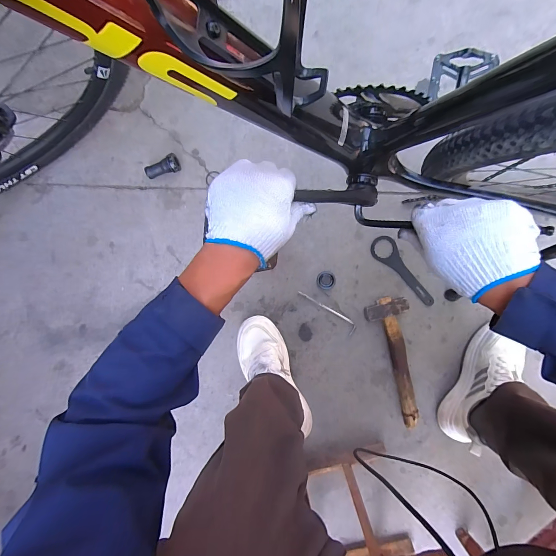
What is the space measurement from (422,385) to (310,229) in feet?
1.474

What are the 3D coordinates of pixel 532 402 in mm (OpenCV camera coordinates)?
(405, 199, 478)

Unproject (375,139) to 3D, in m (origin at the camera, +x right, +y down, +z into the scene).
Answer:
(0.116, -0.165, 0.359)

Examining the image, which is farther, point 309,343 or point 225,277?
point 309,343

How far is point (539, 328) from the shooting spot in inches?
10.84

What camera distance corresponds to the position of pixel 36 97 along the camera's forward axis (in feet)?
2.218

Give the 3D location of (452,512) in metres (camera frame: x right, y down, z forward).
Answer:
(0.402, 0.542, 0.693)

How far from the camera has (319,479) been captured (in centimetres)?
72.6

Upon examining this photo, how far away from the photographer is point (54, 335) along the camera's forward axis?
73.7cm

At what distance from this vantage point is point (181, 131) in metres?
0.717

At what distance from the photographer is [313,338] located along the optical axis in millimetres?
711

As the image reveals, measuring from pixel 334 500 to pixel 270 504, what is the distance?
0.582m

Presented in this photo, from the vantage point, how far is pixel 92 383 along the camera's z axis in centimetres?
28.2

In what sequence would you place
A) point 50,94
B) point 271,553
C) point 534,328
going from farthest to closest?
point 50,94 → point 534,328 → point 271,553

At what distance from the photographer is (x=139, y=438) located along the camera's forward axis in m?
0.251

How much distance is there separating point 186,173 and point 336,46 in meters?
0.458

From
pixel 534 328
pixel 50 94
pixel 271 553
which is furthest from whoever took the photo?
pixel 50 94

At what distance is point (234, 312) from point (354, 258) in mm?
311

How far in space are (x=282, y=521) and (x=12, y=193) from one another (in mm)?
835

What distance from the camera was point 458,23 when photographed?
2.303 ft

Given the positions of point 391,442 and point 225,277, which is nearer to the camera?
point 225,277

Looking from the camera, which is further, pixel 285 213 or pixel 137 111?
pixel 137 111

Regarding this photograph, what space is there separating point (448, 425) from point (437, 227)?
54.8 cm
